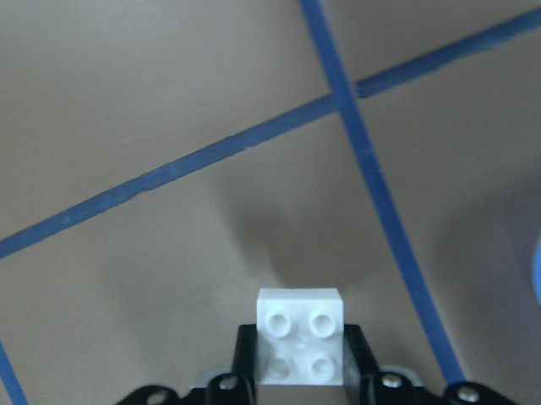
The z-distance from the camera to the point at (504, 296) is 201 mm.
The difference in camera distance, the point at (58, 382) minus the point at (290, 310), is 86 mm.
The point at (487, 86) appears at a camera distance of 199 mm.
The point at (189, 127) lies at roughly 216 mm from the camera.
